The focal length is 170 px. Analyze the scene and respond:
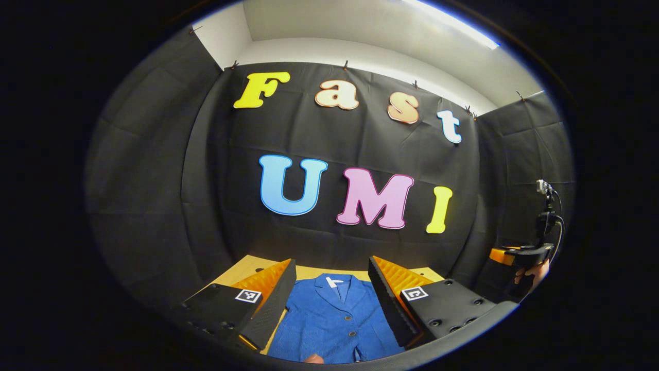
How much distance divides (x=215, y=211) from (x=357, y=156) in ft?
2.842

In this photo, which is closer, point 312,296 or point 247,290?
point 247,290

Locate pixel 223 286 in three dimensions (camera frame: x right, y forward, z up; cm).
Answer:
(-6.2, 6.6, -6.5)

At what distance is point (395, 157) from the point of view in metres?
0.791

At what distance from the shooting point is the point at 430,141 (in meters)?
0.791

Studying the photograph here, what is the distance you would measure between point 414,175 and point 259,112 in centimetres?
92.4

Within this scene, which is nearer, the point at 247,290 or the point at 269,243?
the point at 247,290

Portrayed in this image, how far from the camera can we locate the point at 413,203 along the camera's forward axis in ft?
2.610

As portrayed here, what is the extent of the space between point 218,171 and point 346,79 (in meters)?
0.979

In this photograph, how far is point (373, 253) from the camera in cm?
80.8

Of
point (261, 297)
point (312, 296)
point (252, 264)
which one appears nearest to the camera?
point (261, 297)

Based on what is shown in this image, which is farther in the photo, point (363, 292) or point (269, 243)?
point (269, 243)

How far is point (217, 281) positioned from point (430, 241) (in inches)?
44.85

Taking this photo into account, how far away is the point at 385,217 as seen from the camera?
31.18 inches

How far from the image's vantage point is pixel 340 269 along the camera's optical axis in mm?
823

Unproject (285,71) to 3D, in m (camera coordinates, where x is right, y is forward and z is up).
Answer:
(-0.267, 0.761, 0.845)

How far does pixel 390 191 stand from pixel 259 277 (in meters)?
0.786

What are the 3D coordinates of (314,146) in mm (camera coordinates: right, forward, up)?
(-68, 782, 240)

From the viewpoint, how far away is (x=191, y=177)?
696 mm

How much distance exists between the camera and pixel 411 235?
803 mm

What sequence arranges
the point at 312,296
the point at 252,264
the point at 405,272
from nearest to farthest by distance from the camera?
the point at 405,272 → the point at 312,296 → the point at 252,264

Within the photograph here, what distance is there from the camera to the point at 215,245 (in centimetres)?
79.1

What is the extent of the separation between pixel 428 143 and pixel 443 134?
174mm
